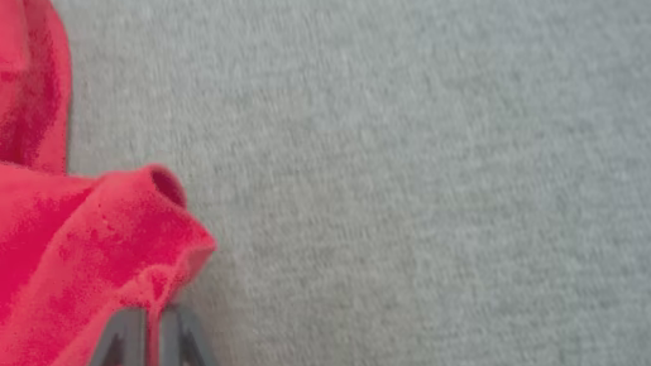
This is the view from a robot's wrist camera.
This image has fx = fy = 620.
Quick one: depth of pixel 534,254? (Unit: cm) 15 cm
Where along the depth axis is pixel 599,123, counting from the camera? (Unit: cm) 17 cm
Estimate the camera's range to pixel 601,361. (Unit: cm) 14 cm
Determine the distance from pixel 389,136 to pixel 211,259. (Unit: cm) 6 cm
